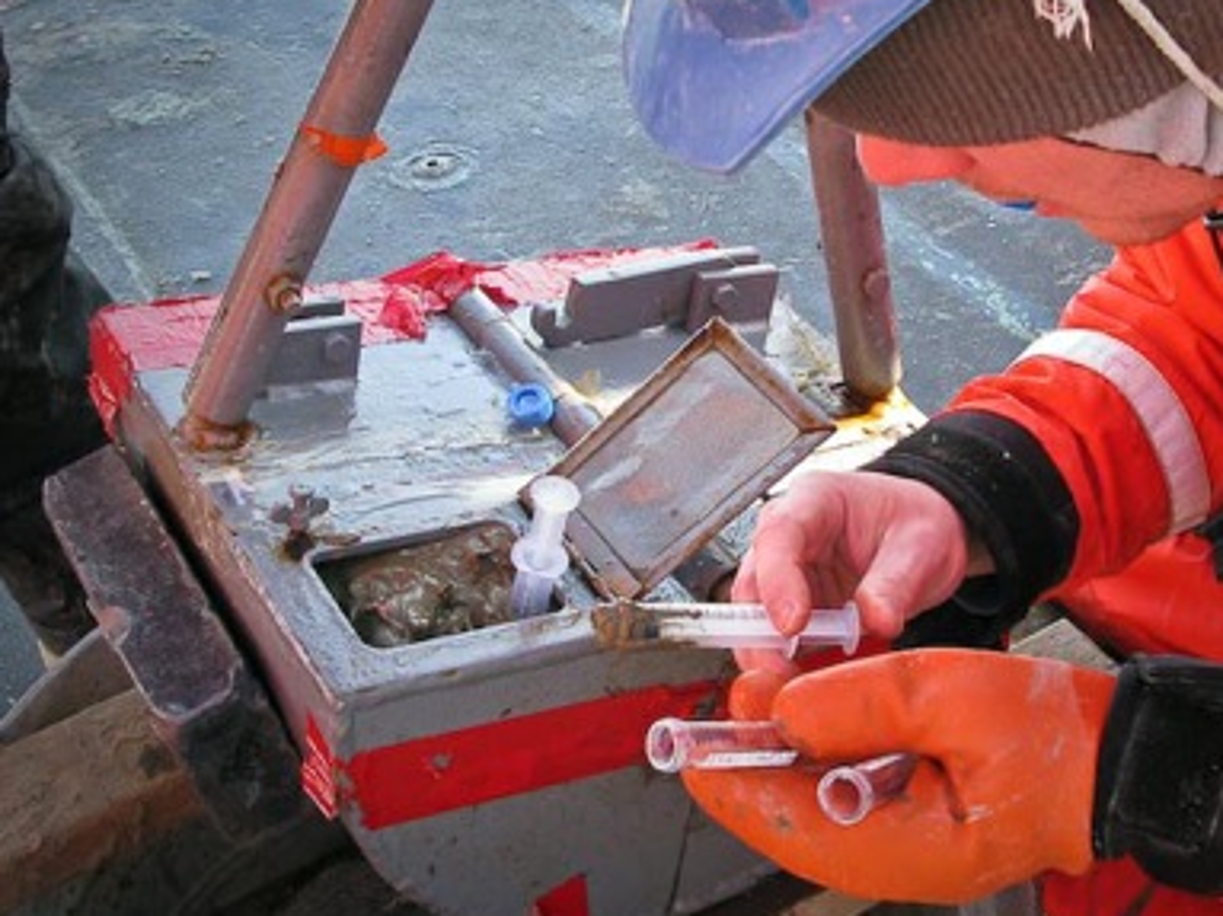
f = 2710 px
Prompt: How wide is the open box lid at (684, 461) from the gripper's point of view (meters)? Use a full sentence.
Response: To grasp the open box lid at (684, 461), the gripper must open about 0.08 m.

Prompt: How far does the reflective stripe on sleeve at (1147, 410) sit from the clear plastic vial at (716, 745) (meters)? Use a full sentence.
Response: The Euclidean distance from the clear plastic vial at (716, 745) to the reflective stripe on sleeve at (1147, 410) measures 0.31 m.

Prompt: I want to know how far the reflective stripe on sleeve at (1147, 410) is from the camera. Use meters. Use a full sentence.
Response: The reflective stripe on sleeve at (1147, 410) sits 1.37 m from the camera.

Prompt: Confirm or deny: the clear plastic vial at (716, 745) is wider than 0.05 m. Answer yes or no.
Response: No

